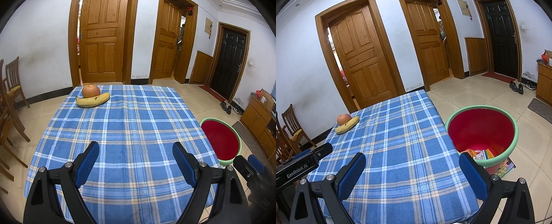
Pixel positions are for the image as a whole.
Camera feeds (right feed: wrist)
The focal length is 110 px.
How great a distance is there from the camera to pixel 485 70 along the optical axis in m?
2.35

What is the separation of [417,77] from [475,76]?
54.11 inches

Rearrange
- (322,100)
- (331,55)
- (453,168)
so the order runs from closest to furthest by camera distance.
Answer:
(453,168)
(331,55)
(322,100)

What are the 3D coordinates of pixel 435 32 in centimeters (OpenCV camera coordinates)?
(45.8, -168.2, 195.0)

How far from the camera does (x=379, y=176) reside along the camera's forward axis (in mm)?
229

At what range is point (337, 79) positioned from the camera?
4.503 feet

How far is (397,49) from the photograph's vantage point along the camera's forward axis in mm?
1550

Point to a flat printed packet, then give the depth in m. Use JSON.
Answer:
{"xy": [504, 167], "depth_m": 0.359}

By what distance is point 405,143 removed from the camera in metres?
0.31

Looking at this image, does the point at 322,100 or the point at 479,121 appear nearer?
the point at 479,121

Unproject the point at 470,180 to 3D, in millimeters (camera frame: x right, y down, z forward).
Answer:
(50, 58, 77)

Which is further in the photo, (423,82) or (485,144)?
(423,82)

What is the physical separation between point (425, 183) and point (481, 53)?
9.561 feet

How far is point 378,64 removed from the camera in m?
1.76

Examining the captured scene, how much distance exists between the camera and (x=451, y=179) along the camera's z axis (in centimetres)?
18.6

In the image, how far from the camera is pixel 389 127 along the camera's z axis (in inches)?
15.24

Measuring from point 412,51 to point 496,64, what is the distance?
2167 millimetres

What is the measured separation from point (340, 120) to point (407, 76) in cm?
149.5
